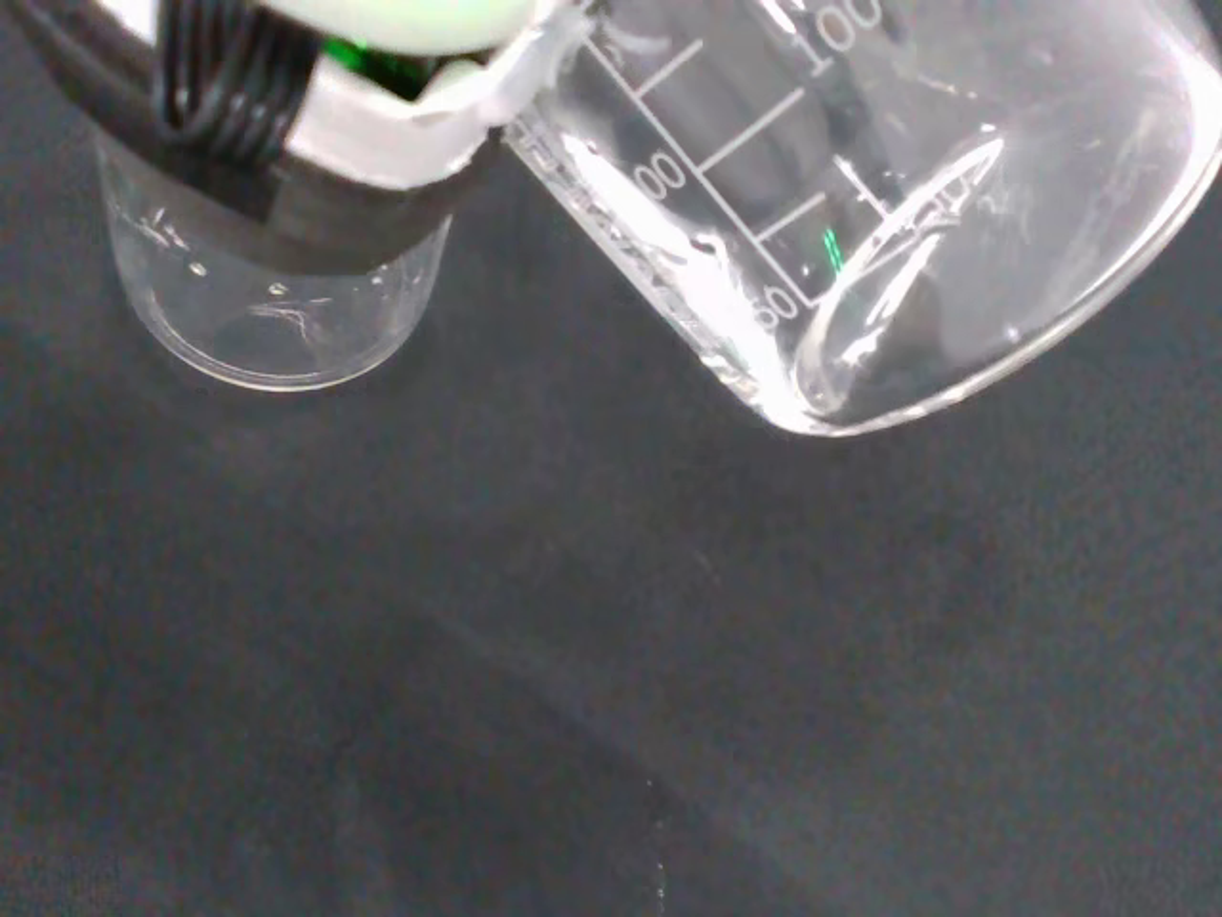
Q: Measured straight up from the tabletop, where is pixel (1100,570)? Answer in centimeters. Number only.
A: 0.0
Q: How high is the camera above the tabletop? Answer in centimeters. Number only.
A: 23.0
